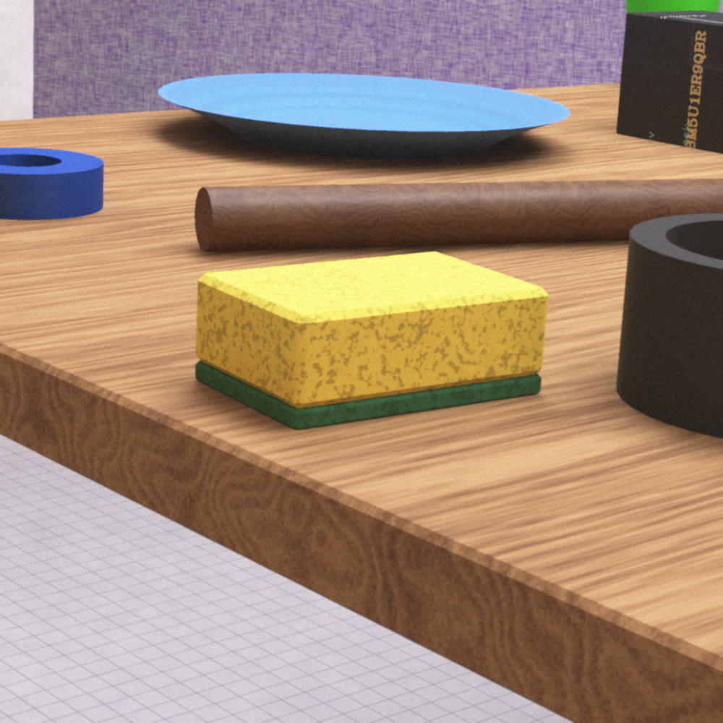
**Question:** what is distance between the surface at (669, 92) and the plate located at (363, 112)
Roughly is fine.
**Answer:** Roughly 18 cm.

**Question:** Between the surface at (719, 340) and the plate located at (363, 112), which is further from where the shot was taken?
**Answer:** the plate located at (363, 112)

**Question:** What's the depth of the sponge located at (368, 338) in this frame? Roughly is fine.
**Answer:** Depth: 53 cm.

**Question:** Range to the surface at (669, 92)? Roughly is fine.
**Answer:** Roughly 108 cm.

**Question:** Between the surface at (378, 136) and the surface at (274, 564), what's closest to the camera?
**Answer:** The surface at (274, 564), it seems.

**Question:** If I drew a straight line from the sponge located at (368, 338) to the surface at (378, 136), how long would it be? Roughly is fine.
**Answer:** Estimated: 43 cm.

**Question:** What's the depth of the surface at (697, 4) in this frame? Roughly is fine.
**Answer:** Depth: 129 cm.

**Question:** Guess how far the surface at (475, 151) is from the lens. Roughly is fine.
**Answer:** The camera is 101 cm from the surface at (475, 151).

